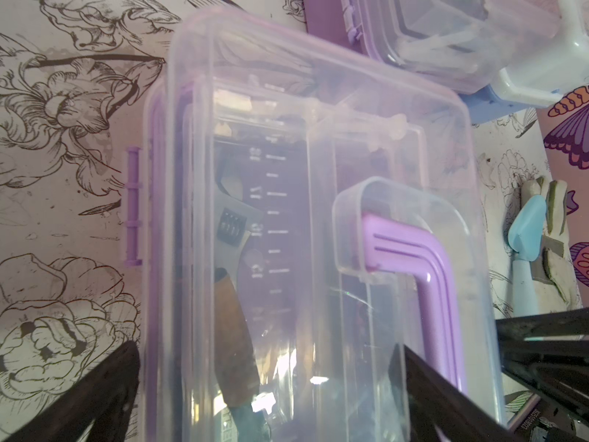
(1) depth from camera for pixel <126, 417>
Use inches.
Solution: Approximately 3.2 in.
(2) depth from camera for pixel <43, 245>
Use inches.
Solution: Approximately 5.2 in.
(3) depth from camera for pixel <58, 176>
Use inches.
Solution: Approximately 5.4 in.
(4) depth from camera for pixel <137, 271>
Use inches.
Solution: Approximately 6.1 in.
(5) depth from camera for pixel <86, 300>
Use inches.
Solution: Approximately 5.5 in.
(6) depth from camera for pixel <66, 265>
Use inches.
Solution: Approximately 5.4 in.
